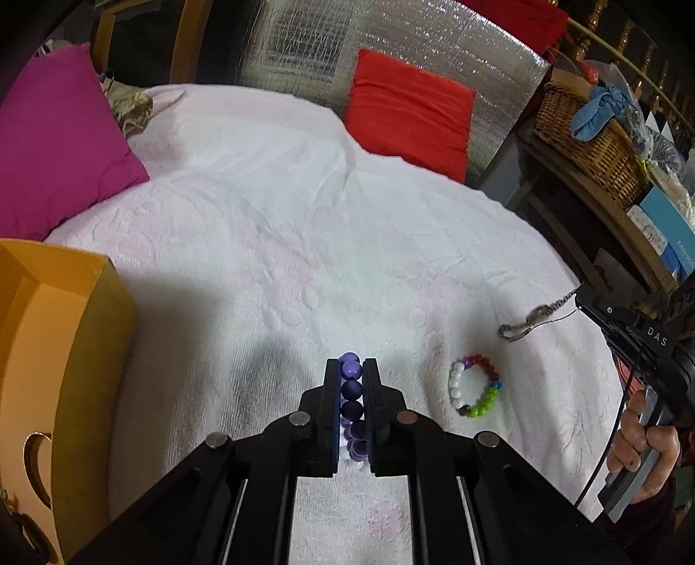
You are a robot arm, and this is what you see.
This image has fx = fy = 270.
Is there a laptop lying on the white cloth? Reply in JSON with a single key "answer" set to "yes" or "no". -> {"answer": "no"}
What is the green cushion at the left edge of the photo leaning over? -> That cushion is magenta, not green.
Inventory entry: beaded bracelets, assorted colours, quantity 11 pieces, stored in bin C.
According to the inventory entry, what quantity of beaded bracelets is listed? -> The entry lists 11 pieces.
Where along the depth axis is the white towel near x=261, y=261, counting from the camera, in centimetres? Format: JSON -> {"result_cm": 22.6}
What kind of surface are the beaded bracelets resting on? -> They are on a surface covered with a white cloth.
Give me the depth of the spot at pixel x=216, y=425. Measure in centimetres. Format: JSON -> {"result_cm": 13.8}
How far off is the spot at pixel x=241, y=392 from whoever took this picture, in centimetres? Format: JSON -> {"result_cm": 15.8}
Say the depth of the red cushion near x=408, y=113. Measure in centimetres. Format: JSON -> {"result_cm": 60.0}
